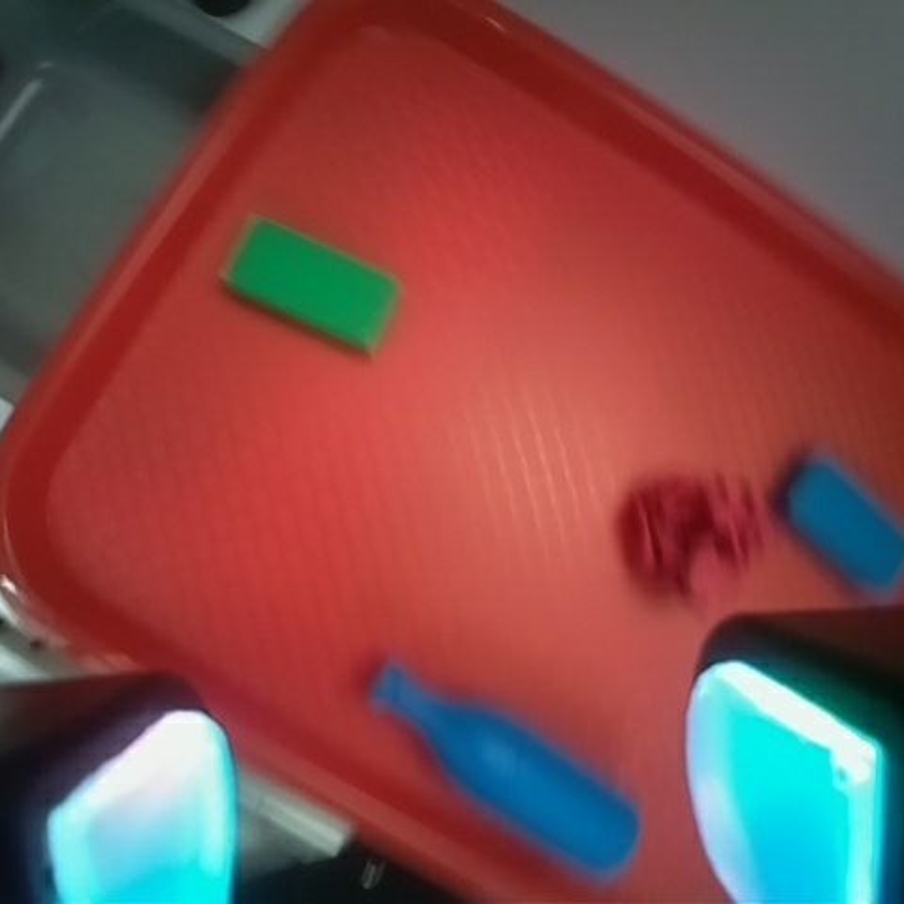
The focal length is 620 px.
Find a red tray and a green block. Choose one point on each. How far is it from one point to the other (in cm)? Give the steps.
Red tray: pixel (257, 509), depth ~ 23.4 cm
Green block: pixel (285, 272), depth ~ 22.9 cm
Gap across the image ~ 8.9 cm
Depth gap = 23.4 - 22.9 = 0.5 cm
Distance = sqrt(gap across the image**2 + depth gap**2) = sqrt(8.9**2 + 0.5**2) = 8.9 cm
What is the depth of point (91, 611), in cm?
21.9
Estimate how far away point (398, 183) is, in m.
0.246
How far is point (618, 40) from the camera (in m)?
0.253
